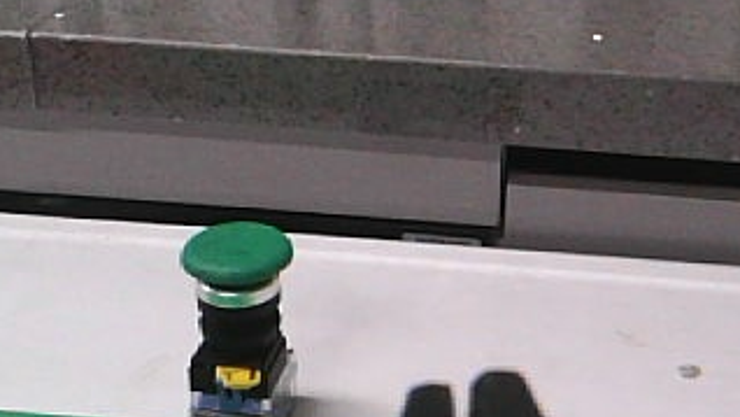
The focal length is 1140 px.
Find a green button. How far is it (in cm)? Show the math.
Position in the image: (233, 255)
Opposite edges: (182, 255), (292, 255)
Span in pixels = 292 − 182 = 110 px
Actual span ≈ 3.7 cm
Depth = focal length × actual span / span in pixels = 1140 × 3.7 / 110 = 38.3 cm
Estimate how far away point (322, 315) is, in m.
0.503
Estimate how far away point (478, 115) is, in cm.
52.8
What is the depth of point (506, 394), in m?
0.108
